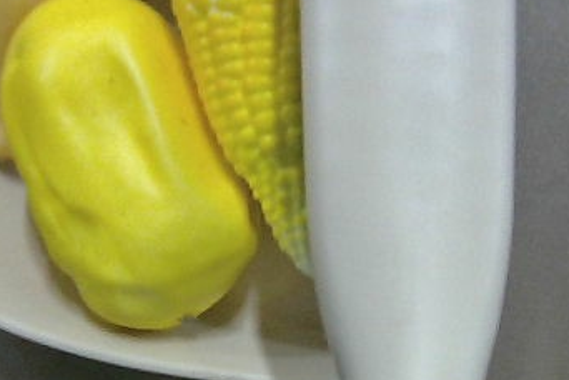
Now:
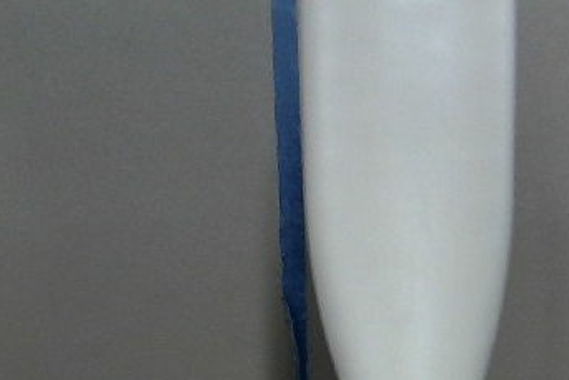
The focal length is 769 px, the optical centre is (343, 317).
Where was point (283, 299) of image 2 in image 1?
out of view
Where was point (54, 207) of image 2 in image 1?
out of view
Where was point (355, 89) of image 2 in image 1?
moved
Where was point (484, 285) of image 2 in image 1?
moved
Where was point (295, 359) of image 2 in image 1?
out of view
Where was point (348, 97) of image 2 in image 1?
moved
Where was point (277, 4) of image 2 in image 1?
out of view
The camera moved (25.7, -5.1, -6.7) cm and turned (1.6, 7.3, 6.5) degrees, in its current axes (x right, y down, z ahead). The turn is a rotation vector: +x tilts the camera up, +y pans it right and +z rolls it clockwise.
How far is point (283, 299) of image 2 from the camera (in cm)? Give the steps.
Same point in image 1: out of view, so can't triangulate
Estimated depth ≈ 31.1 cm
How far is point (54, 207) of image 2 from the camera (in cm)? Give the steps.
Same point in image 1: out of view, so can't triangulate
Estimated depth ≈ 30.8 cm
